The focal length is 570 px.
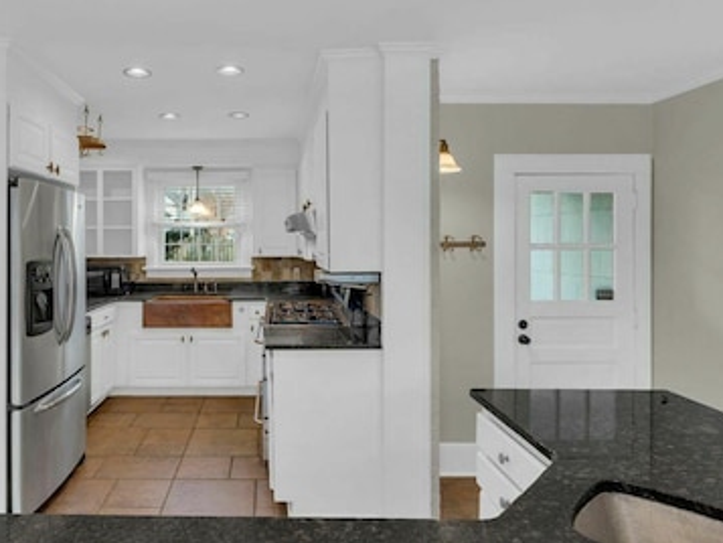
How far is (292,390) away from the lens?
8.84 ft

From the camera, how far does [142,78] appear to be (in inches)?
117

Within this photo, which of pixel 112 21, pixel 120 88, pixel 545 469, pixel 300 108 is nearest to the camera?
pixel 545 469

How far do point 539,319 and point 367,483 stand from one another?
1608mm

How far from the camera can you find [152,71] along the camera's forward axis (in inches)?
113

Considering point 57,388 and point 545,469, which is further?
point 57,388

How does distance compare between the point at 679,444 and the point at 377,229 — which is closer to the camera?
the point at 679,444

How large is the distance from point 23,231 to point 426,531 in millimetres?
2254

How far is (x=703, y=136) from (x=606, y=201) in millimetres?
567

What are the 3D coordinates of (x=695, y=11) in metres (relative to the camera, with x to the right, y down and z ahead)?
(1.28, -1.03, 2.56)

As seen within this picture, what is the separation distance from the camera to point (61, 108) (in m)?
3.00

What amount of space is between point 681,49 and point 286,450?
265cm

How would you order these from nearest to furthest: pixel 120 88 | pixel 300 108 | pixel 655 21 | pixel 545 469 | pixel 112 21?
pixel 545 469, pixel 112 21, pixel 655 21, pixel 120 88, pixel 300 108

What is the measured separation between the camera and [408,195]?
2.76 meters

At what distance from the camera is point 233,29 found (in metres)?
2.37

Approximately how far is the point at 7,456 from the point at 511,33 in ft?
9.70

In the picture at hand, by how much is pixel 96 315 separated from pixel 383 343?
2.60 meters

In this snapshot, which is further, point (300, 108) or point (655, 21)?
point (300, 108)

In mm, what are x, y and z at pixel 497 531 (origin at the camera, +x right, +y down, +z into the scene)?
(215, 438, 1038)

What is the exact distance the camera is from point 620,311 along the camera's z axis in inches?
153

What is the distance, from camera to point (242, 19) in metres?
2.27

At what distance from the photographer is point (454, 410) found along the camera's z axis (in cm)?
371

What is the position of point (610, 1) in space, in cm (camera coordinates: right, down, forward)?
(91, -103, 239)
